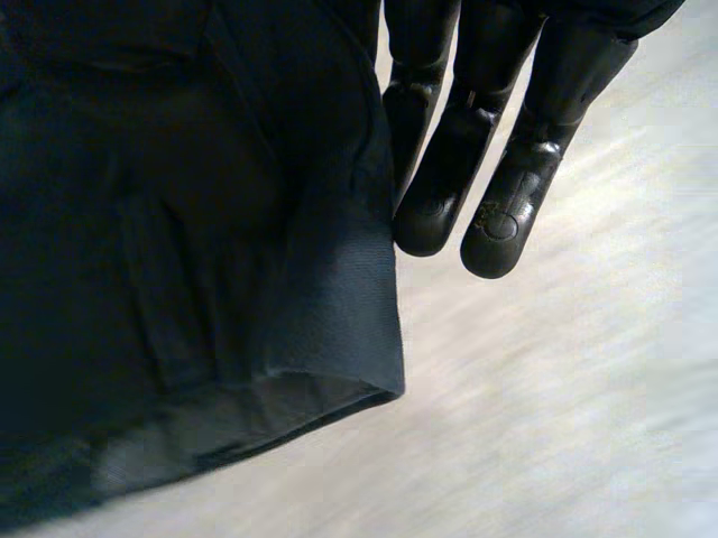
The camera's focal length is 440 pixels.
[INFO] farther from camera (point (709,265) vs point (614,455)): point (709,265)
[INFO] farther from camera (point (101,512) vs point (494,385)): point (494,385)
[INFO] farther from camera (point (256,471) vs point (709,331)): point (709,331)
